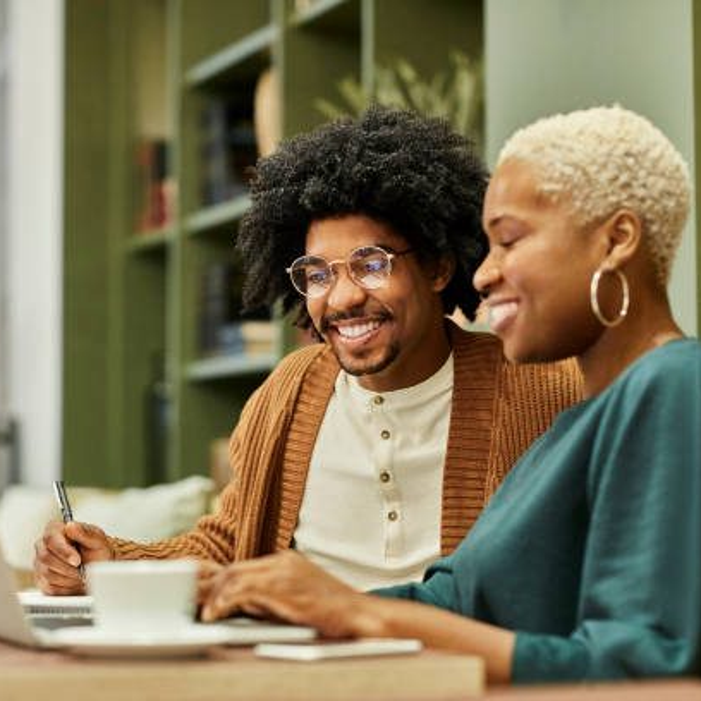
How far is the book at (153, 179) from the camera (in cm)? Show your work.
Opposite edges: (157, 137), (155, 229)
True span ≈ 32.1 cm
Apparent span = √((157 − 155)² + (229 − 137)²) = 92 px
Focal length ≈ 1400 px
Depth = focal length × true span / apparent span = 1400 × 32.1 / 92 = 488.5 cm
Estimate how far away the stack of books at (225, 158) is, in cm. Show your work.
Opposite edges: (227, 98), (227, 200)
True span ≈ 31.0 cm
Apparent span = 200 − 98 = 102 px
Depth = focal length × true span / apparent span = 1400 × 31.0 / 102 = 425.5 cm
